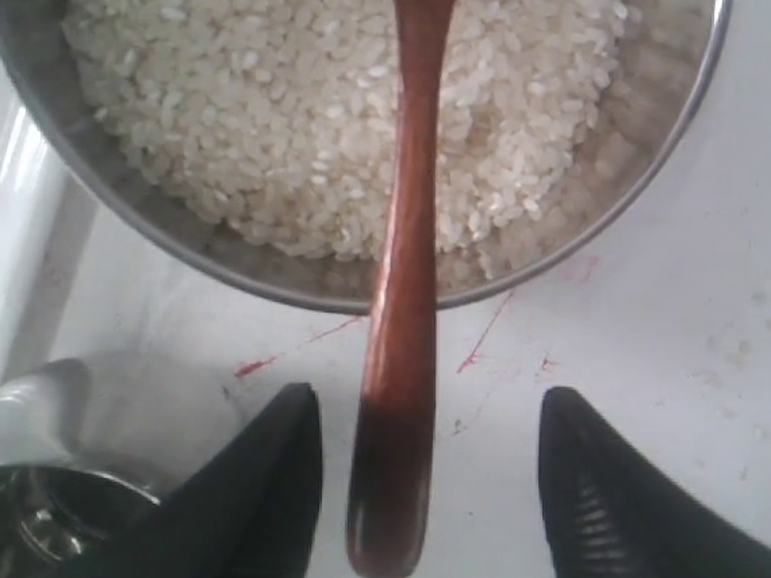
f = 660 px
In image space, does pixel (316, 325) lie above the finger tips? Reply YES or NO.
YES
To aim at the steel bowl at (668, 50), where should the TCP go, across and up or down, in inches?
2.0 to the right and 2.7 up
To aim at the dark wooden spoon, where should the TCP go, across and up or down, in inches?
0.3 to the left and 0.2 down
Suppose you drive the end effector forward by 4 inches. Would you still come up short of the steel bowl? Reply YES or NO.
NO
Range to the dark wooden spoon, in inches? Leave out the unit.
4.7
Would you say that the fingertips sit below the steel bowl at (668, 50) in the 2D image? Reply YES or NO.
YES
